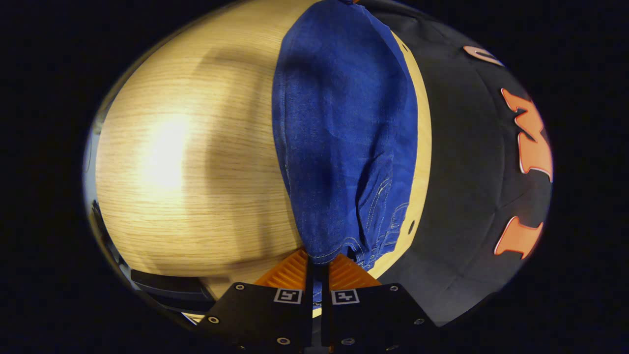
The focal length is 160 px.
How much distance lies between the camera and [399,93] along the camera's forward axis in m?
0.158

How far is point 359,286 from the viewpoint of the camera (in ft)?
0.238

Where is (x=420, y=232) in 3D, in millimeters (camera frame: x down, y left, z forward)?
(237, -422, 501)

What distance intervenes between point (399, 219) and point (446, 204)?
0.352 meters

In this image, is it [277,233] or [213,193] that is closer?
[213,193]

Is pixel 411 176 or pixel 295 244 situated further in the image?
pixel 411 176

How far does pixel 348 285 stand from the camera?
0.075m

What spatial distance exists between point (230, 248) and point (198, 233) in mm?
26

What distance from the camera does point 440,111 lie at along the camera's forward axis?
1.432 feet

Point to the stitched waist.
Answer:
(344, 240)

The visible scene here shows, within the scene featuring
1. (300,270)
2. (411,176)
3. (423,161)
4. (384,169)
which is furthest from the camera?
(423,161)

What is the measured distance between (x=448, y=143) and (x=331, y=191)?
0.597 meters

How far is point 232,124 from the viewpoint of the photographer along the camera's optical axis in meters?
0.080

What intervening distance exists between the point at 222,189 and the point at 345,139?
0.356ft

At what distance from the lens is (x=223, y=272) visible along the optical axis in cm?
8.5

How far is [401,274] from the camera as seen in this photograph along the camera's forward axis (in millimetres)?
476

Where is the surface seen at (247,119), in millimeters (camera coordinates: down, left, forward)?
(-43, 42, 85)

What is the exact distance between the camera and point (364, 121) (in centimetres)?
14.6
